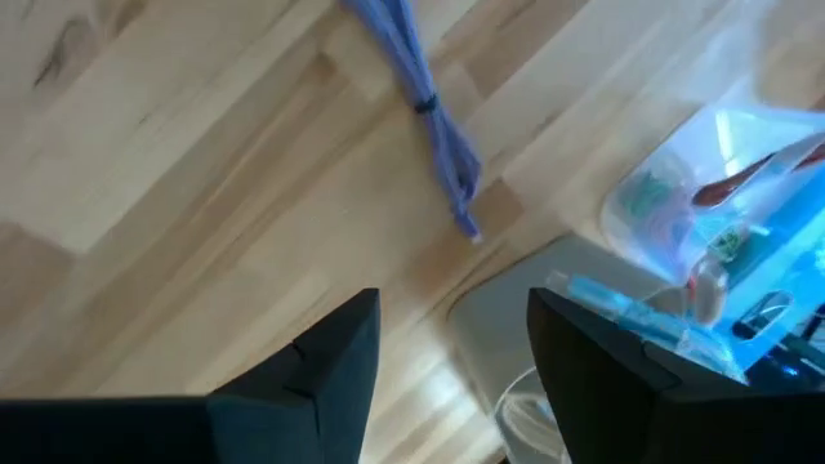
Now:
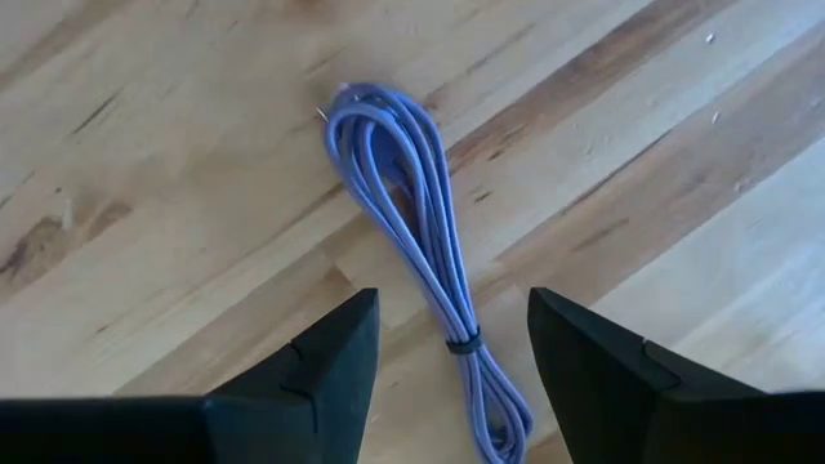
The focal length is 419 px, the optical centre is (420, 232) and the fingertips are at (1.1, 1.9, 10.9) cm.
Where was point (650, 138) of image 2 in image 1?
out of view
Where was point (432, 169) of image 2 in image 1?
out of view
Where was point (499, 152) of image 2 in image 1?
out of view
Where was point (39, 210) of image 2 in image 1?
[67, 11]
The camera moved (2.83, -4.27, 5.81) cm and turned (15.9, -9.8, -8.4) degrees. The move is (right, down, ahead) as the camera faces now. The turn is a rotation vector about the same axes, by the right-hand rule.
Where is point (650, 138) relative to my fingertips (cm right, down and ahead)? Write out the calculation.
Same point in image 1: out of view, so can't triangulate
Estimated depth ≈ 16.1 cm
Right of the camera = (x − centre x) × depth / focal length = (650 − 420) × 16.1 / 419 = 8.8 cm
Down from the camera = (y − centre y) × depth / focal length = (138 − 232) × 16.1 / 419 = -3.6 cm
From the fingertips = (right, down, depth) − fingertips = (8.8, -3.6, 16.1) − (1.1, 1.9, 10.9) = (7.7, -5.5, 5.2) cm
Is that point where the fingertips would close? no
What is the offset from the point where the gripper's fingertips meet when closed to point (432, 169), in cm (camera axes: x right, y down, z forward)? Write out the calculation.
Same point in image 1: out of view, so can't triangulate
Estimated depth ≈ 13.8 cm
Right of the camera = (x − centre x) × depth / focal length = (432 − 420) × 13.8 / 419 = 0.4 cm
Down from the camera = (y − centre y) × depth / focal length = (169 − 232) × 13.8 / 419 = -2.1 cm
From the fingertips = (right, down, depth) − fingertips = (0.4, -2.1, 13.8) − (1.1, 1.9, 10.9) = (-0.7, -4.0, 2.9) cm
Is that point where the fingertips would close? no
